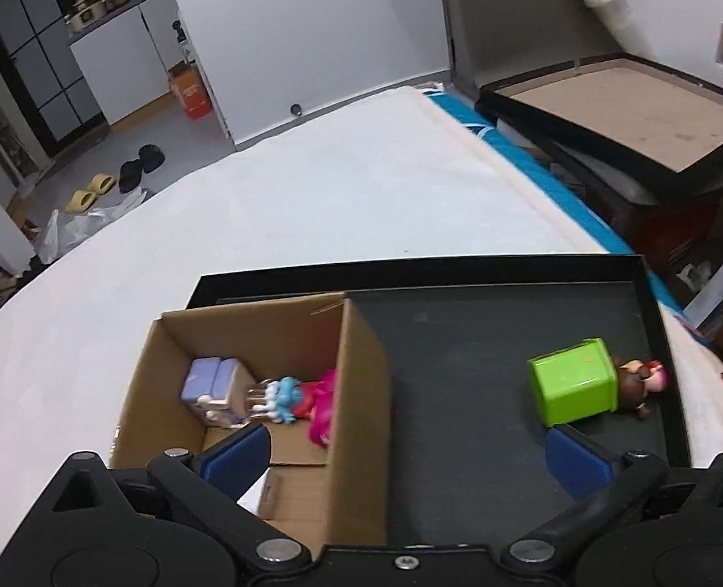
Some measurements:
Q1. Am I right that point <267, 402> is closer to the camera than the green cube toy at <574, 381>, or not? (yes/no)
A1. No

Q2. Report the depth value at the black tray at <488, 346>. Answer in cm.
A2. The depth is 31.5 cm.

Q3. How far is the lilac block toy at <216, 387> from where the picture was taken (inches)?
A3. Somewhere near 11.4 in.

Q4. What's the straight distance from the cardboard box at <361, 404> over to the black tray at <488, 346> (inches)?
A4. Somewhere around 5.2 in.

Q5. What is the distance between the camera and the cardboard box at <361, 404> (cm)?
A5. It's 22.7 cm away.

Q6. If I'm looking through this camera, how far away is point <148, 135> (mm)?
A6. 2015 mm.

